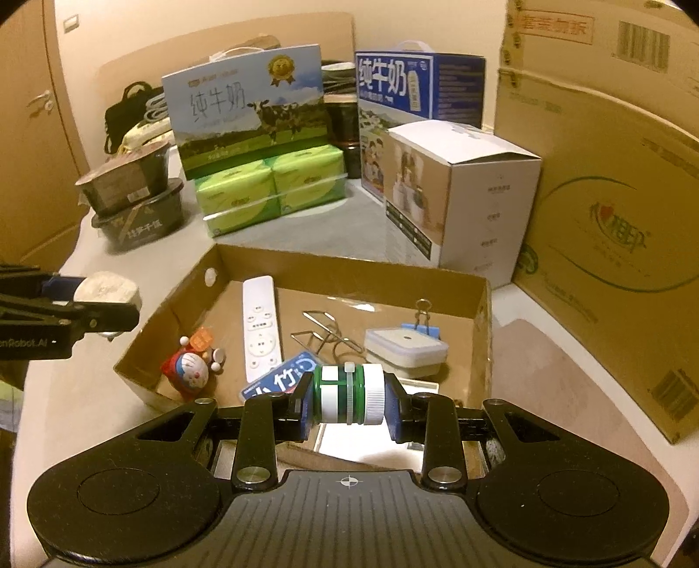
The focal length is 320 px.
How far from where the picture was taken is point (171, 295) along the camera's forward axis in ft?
1.07

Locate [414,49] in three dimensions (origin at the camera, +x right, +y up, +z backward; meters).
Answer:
(0.093, 0.365, -0.359)

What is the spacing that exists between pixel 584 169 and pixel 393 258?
0.27 m

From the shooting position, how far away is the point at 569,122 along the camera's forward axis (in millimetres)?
233

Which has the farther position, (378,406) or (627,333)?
(627,333)

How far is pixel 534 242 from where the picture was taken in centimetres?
34.6

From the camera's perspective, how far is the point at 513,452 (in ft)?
0.20

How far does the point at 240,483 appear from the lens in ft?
0.18

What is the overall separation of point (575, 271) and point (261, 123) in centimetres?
52.1

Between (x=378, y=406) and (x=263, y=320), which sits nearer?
(x=378, y=406)

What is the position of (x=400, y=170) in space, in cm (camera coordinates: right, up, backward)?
(5.6, 14.5, -33.4)

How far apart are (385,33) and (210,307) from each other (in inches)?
60.60

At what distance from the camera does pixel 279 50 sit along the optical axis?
0.41 metres

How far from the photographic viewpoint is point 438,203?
11.42 inches

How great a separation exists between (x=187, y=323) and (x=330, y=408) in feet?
0.99

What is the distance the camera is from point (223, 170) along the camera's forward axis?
20.17 inches

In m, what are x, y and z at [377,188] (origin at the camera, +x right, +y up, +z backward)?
(0.051, 0.208, -0.572)

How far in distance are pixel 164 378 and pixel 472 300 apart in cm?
35.1

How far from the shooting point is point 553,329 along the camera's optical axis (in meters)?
0.34

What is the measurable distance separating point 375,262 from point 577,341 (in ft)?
0.87

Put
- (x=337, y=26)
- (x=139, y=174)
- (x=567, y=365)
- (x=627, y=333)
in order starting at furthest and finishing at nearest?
(x=337, y=26) → (x=139, y=174) → (x=567, y=365) → (x=627, y=333)

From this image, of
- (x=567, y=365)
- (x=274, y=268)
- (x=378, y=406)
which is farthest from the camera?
(x=274, y=268)

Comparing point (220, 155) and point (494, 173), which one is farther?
point (220, 155)
